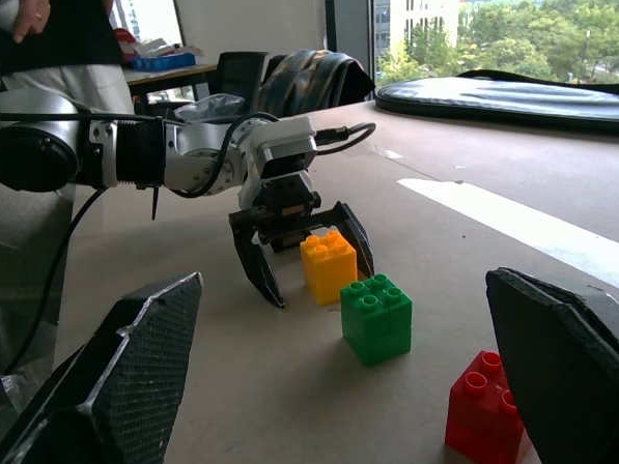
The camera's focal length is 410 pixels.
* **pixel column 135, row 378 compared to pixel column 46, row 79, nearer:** pixel column 135, row 378
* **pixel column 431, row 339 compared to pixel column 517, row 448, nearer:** pixel column 517, row 448
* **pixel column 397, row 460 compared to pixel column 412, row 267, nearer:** pixel column 397, row 460
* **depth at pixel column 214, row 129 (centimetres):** 36.6
